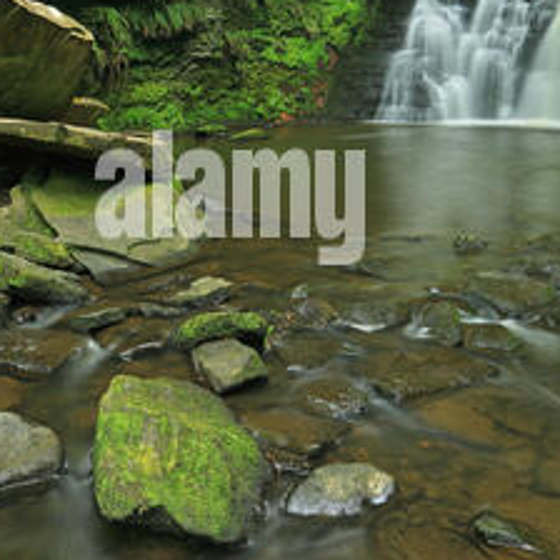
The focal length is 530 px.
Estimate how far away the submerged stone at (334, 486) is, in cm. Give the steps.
Edge pixels: (289, 493), (395, 489)
Real span: about 35.8 cm
Span in the image = sqrt((395 - 289)^2 + (493 - 489)^2) = 106 px
Depth = focal length * real span / span in the image = 530 * 35.8 / 106 = 179.0 cm
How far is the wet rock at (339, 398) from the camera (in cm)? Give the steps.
Edge pixels: (300, 391), (370, 405)
Real span: about 32.0 cm
Span in the image = sqrt((370 - 300)^2 + (405 - 391)^2) = 71 px
Depth = focal length * real span / span in the image = 530 * 32.0 / 71 = 238.9 cm
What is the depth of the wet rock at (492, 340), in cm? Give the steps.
Edge pixels: (462, 338), (522, 341)
Real span: about 32.2 cm
Span in the image = sqrt((522 - 462)^2 + (341 - 338)^2) = 60 px
Depth = focal length * real span / span in the image = 530 * 32.2 / 60 = 284.4 cm
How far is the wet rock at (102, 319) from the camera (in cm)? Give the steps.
Edge pixels: (68, 326), (128, 313)
Real span: about 36.4 cm
Span in the image = sqrt((128 - 68)^2 + (326 - 313)^2) = 61 px
Depth = focal length * real span / span in the image = 530 * 36.4 / 61 = 316.3 cm
